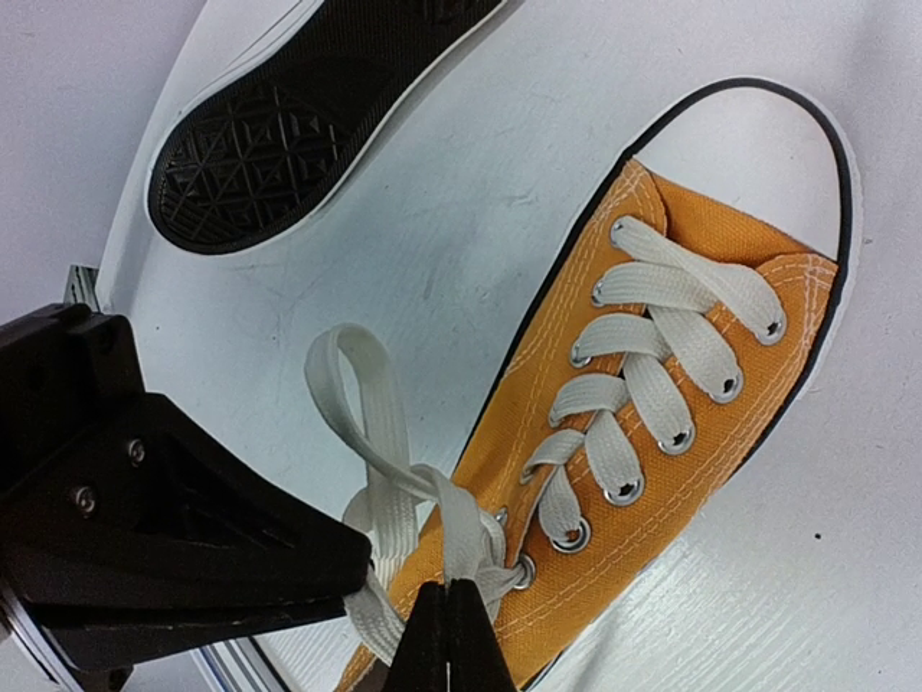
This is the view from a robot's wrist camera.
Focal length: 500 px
Centering the claw on the orange canvas shoe at (680, 323) means moving it 5.0 centimetres to the right and 4.5 centimetres up.
Moving straight along its axis, the tool tip reaches the level of the orange canvas shoe at (680, 323) after 3.6 centimetres.
